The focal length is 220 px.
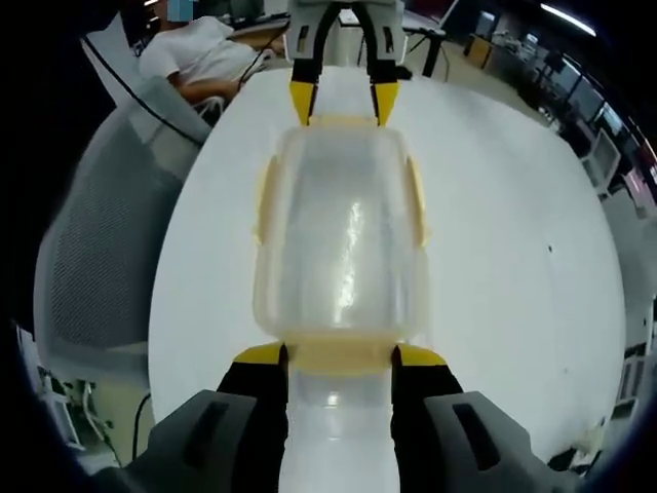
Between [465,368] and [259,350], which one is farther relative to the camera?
[465,368]

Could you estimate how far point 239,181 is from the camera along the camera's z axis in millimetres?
255

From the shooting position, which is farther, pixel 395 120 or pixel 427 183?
pixel 395 120

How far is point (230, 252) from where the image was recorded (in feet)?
0.719

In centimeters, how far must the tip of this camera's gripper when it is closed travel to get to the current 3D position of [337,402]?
9.5

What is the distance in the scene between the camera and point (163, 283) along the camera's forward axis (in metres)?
0.203

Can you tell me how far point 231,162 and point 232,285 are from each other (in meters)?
0.179

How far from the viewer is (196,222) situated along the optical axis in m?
0.234

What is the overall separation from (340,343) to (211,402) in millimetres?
76

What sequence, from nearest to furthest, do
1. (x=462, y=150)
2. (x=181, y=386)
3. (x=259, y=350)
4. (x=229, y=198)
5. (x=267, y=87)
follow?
(x=259, y=350) → (x=181, y=386) → (x=229, y=198) → (x=462, y=150) → (x=267, y=87)

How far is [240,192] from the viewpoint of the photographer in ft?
0.816

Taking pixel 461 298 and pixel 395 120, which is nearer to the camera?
pixel 461 298

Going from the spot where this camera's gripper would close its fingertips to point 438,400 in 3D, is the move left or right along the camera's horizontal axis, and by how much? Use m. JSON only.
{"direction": "right", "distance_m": 0.024}

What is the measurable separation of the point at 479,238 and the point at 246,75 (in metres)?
0.845

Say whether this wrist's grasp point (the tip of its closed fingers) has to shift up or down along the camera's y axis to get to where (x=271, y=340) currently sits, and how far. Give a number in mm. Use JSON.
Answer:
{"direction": "down", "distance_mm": 30}

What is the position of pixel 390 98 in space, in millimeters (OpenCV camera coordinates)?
(45, -127, 146)

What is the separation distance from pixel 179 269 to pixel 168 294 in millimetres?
34

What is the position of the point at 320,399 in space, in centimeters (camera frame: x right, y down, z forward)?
(-1.5, 13.8, 16.7)

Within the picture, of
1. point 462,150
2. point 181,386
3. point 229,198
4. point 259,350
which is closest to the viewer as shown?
point 259,350

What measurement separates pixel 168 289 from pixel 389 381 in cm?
26.4

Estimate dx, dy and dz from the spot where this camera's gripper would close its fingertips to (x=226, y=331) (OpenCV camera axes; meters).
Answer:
(-0.123, 0.027, 0.060)

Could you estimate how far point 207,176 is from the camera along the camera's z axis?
0.858ft

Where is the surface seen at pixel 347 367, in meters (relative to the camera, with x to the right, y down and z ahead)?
(0.006, 0.066, 0.110)

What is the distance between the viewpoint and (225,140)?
29.1cm

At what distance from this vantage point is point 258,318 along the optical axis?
185 mm

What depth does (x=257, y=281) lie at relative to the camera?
0.198 metres

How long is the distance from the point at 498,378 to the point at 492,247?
16.4 centimetres
